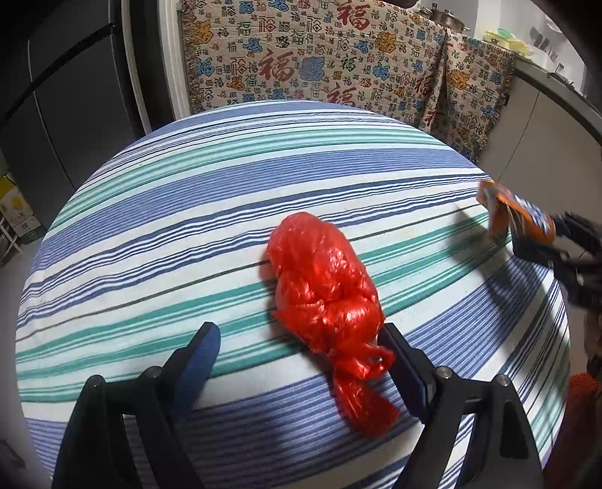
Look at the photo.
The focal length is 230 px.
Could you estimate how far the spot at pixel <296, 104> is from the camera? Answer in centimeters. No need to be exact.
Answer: Roughly 34cm.
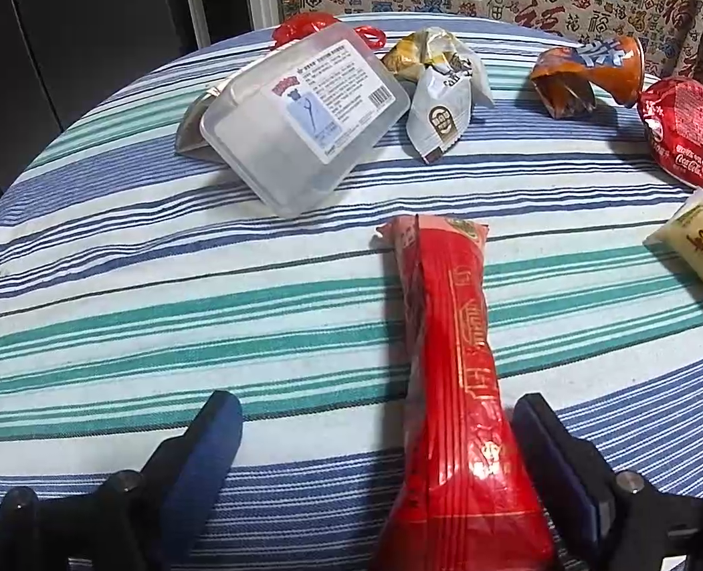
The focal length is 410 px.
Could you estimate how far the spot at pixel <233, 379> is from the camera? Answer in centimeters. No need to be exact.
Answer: Roughly 13cm.
